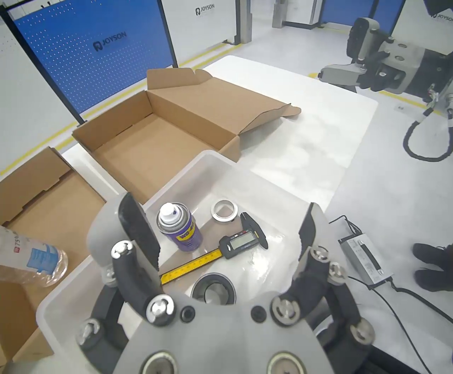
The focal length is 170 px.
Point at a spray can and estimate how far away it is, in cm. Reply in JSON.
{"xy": [179, 226], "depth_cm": 20.7}
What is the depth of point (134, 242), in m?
0.086
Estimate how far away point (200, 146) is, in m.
0.412
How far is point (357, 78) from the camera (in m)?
0.203
